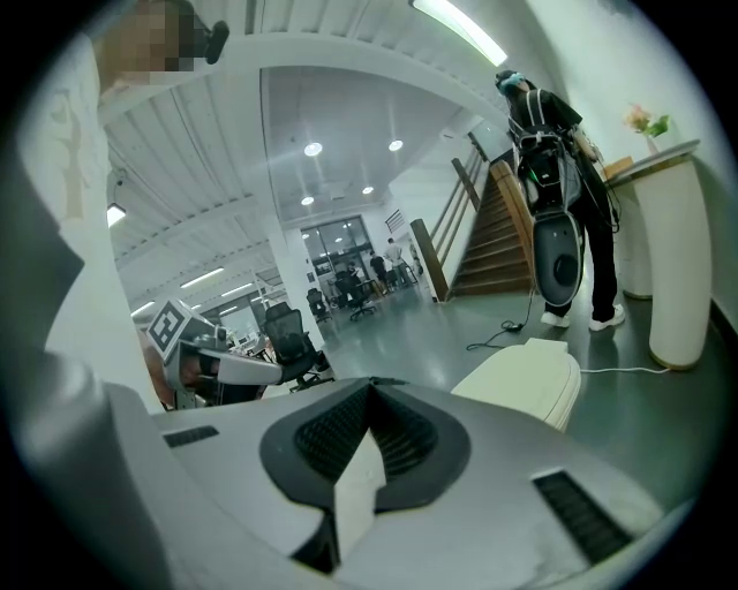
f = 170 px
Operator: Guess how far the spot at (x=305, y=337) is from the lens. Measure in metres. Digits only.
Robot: 2.03
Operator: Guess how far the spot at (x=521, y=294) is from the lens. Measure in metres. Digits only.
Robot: 1.49
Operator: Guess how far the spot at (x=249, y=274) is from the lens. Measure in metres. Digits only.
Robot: 4.19
